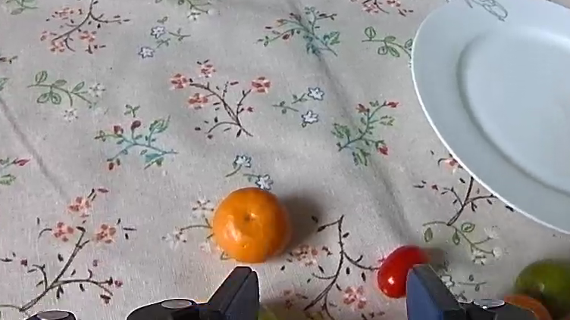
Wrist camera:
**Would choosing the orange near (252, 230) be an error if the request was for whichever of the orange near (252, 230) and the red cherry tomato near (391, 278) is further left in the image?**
no

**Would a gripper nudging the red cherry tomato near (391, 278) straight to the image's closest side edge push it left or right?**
right

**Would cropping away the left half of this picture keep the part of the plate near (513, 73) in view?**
yes

